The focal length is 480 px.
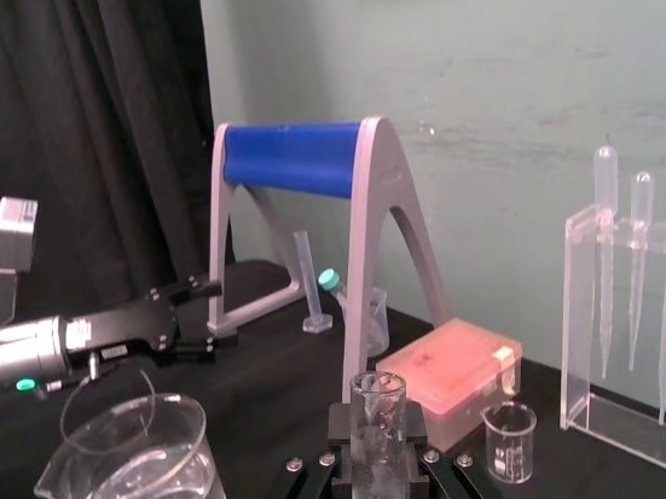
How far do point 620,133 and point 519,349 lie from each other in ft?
1.14

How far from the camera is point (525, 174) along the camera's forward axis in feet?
2.36

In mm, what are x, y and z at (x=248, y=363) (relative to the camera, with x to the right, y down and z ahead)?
(-104, 140, 587)

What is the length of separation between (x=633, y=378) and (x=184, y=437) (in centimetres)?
61.7

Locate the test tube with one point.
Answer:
[378, 395]

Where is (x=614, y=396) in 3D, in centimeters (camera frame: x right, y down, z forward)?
(25.7, 13.5, 42.3)

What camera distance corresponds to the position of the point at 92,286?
47.24 inches

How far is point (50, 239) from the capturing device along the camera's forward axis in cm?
116.5

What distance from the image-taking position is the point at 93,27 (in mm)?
929

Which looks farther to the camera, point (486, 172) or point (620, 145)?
point (486, 172)

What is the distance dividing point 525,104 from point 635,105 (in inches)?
5.85

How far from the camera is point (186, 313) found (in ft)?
2.45

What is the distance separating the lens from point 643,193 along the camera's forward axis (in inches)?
12.51

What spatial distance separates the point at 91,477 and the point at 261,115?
3.557 feet

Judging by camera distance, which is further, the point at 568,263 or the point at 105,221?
the point at 105,221

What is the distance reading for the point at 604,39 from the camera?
1.887 feet

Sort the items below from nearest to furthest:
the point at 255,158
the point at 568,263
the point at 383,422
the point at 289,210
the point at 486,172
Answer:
the point at 383,422
the point at 568,263
the point at 255,158
the point at 486,172
the point at 289,210

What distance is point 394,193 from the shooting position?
1.413ft
